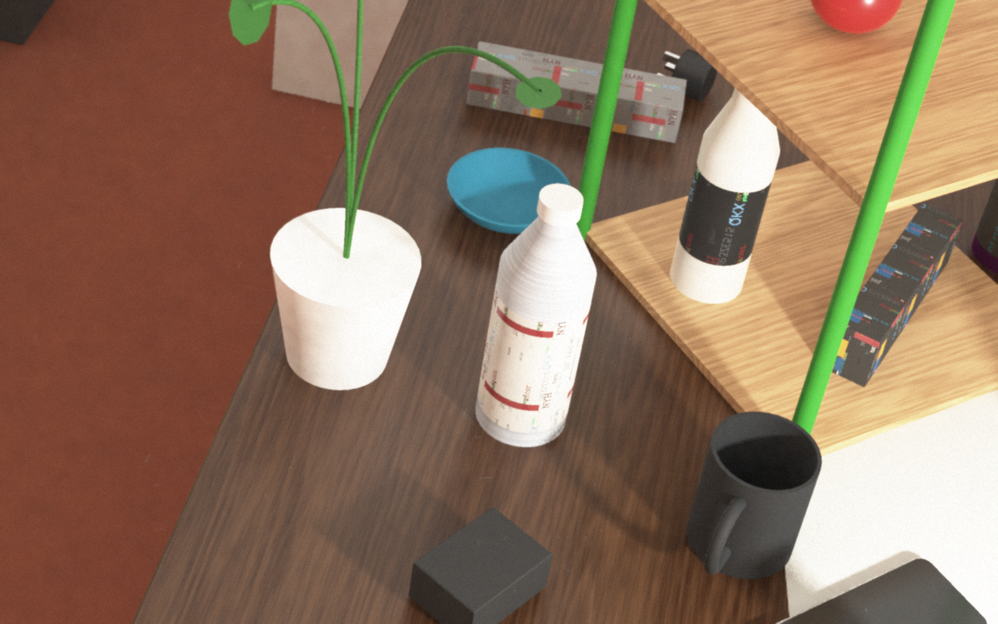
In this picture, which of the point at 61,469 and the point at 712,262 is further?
the point at 61,469

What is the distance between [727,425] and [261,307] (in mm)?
1269

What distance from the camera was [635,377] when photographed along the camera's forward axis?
1493 millimetres

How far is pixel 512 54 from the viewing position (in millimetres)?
1730

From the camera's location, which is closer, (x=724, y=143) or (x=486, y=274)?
(x=724, y=143)

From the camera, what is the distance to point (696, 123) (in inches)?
68.99

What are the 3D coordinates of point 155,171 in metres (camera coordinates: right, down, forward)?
(-0.480, -0.196, 2.696)

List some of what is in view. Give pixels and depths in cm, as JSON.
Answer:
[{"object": "box", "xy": [896, 292], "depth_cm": 151.9}, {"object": "bowl", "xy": [501, 187], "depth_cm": 164.1}]

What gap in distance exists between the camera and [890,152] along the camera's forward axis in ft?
4.036

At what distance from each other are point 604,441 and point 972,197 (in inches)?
19.24

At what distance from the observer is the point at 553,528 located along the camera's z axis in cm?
136.7

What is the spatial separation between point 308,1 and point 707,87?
1.109 metres

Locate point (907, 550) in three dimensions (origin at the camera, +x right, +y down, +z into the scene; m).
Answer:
(0.294, 0.172, 1.392)

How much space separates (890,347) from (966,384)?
0.066 meters

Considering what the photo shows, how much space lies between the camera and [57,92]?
280.2cm

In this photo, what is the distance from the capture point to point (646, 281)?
1.564m

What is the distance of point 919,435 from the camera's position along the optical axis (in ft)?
4.865

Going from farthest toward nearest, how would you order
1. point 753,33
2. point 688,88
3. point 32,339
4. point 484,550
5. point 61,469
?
1. point 32,339
2. point 61,469
3. point 688,88
4. point 753,33
5. point 484,550
